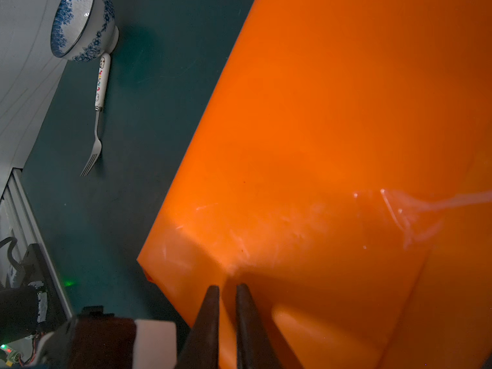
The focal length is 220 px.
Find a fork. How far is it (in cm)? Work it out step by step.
Pixel: (105, 61)
Edges: (89, 171), (109, 55)
Apparent size = √((109 - 89)² + (171 - 55)²) = 118 px
Physical size ≈ 17.1 cm
Depth = focal length · physical size / apparent size = 220 · 17.1 / 118 = 31.9 cm
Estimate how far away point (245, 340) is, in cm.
6.8
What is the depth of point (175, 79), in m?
0.256
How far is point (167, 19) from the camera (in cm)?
28.4
